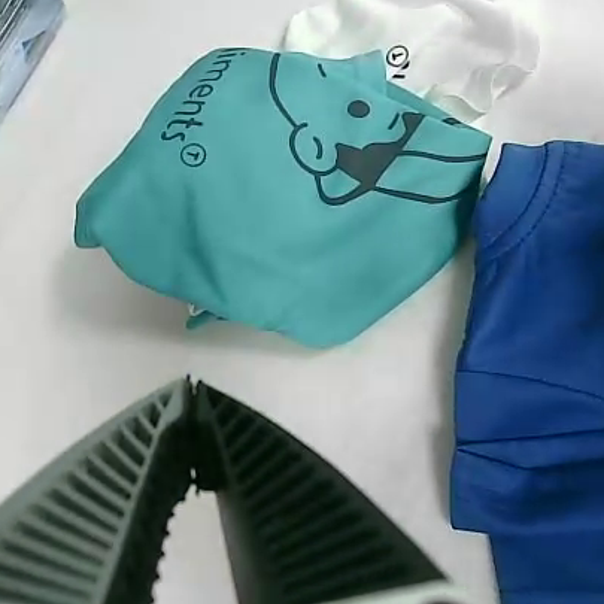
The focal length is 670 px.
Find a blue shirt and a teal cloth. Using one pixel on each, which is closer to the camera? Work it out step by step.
Blue shirt: pixel (580, 463), depth ≈ 25.7 cm
Teal cloth: pixel (288, 191), depth ≈ 30.9 cm
Comparison: 25.7 < 30.9
Closer to the camera: blue shirt
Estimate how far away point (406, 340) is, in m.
0.30
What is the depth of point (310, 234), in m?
0.31
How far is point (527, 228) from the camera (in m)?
0.28
